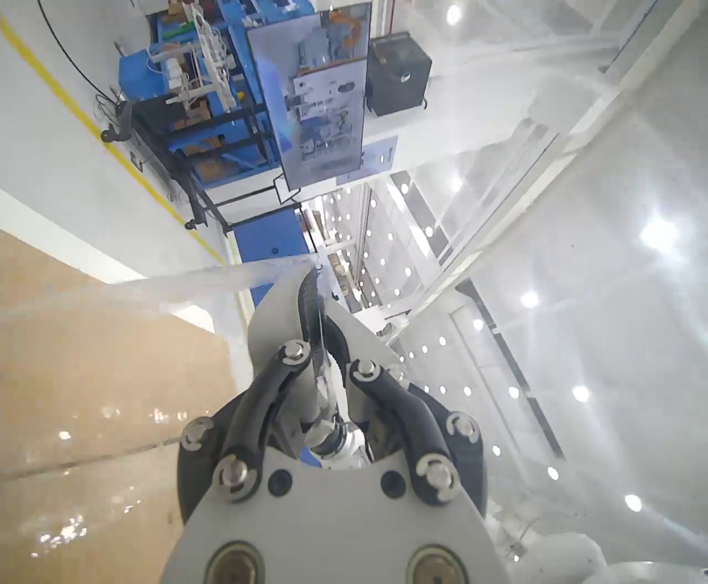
distance from camera to the box at [83, 359] (m)? Answer in a sentence. Answer: The box at [83, 359] sits 0.15m from the camera.
How far off is point [607, 438] from whoever took this picture (m)? Answer in a sentence. Answer: The depth of point [607, 438] is 3.32m.
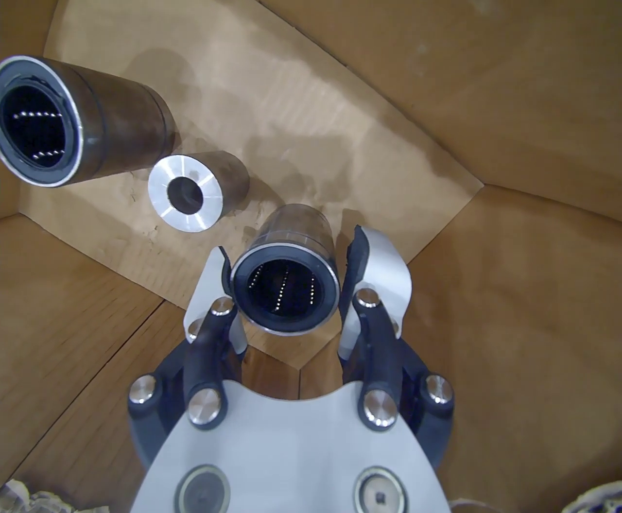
distance from camera to the bearing at [284, 291] (m)? Answer in a sentence. Answer: The bearing at [284, 291] sits 0.12m from the camera.
How far off is point [57, 366] from whoever took this picture (m)? Answer in a sentence. Answer: The depth of point [57, 366] is 0.12m.
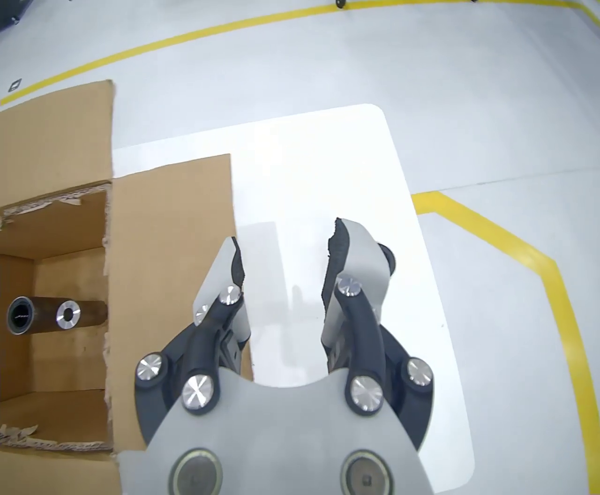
distance from camera to point [126, 141] (m)? Answer in a sentence. Answer: Point [126, 141] sits 1.23m from the camera.
How far off is point [127, 377] from whoever took this picture (m)? Answer in a sentence. Answer: The depth of point [127, 377] is 0.16m.
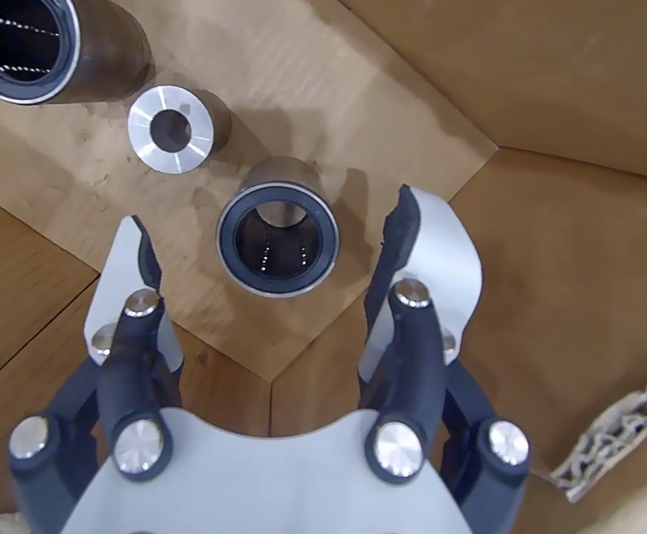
distance from camera to the bearing at [278, 273] (m)? Answer in a sentence. Answer: The bearing at [278, 273] sits 0.15m from the camera.
How far off is point [120, 199] from whoever took this picture (m)? Answer in a sentence. Answer: The depth of point [120, 199] is 0.19m.
